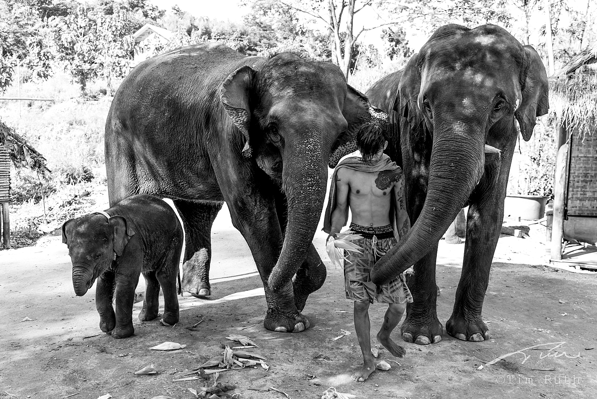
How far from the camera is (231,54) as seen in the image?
6.12 metres

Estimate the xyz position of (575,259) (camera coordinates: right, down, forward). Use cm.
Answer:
(475, 103, 919)

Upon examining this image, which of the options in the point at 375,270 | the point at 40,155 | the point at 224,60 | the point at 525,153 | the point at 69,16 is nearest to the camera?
the point at 375,270

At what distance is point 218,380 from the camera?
399 cm

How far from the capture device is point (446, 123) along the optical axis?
4.01 m

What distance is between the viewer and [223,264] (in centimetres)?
864

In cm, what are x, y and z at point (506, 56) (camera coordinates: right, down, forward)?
(162, -112, 418)

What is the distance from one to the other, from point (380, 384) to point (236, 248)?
610cm

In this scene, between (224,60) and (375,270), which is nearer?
(375,270)

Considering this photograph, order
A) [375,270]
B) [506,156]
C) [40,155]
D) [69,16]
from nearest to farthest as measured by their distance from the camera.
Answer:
[375,270] < [506,156] < [40,155] < [69,16]

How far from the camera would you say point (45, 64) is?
37812mm

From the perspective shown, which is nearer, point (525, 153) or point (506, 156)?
point (506, 156)

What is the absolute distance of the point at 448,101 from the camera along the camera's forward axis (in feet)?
13.3

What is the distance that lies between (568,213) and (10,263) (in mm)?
10003

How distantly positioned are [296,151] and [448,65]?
138 cm

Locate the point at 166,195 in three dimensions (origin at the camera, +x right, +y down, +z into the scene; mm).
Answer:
(-1596, -47, 6453)

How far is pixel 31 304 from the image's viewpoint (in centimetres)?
635

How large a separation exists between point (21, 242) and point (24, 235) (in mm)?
534

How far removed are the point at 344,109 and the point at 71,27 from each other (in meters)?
38.5

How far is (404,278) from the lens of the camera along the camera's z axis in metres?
4.17

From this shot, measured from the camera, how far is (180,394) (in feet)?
12.5

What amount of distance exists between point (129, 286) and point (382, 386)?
238 centimetres

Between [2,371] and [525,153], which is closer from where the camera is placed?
[2,371]
